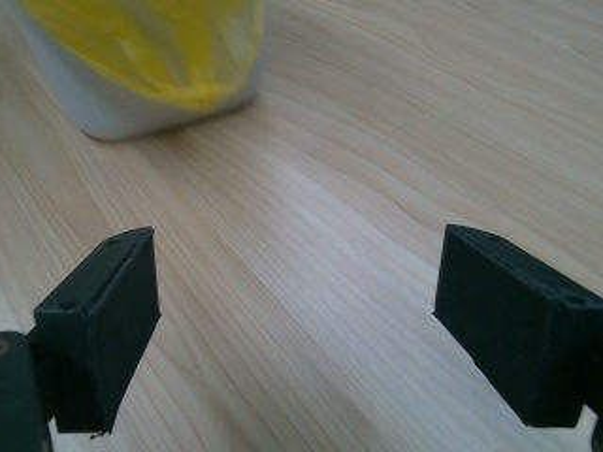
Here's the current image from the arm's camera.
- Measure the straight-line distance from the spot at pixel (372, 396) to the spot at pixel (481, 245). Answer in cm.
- The estimated distance from the spot at pixel (481, 245) to the spot at pixel (372, 396) is 7.1 cm.
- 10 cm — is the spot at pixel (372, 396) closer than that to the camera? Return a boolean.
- false
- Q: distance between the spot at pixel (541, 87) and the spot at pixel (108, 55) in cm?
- The distance of the spot at pixel (541, 87) from the spot at pixel (108, 55) is about 22.9 cm.
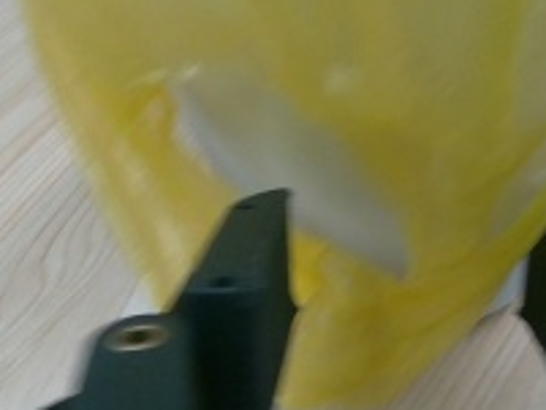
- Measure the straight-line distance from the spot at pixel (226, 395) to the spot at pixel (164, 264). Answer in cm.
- The estimated distance from the spot at pixel (164, 264) to the spot at pixel (226, 395) is 10.1 cm.
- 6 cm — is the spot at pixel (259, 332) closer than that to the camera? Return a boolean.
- false
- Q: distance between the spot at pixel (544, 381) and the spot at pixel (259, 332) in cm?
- The distance of the spot at pixel (544, 381) from the spot at pixel (259, 332) is about 10.4 cm.
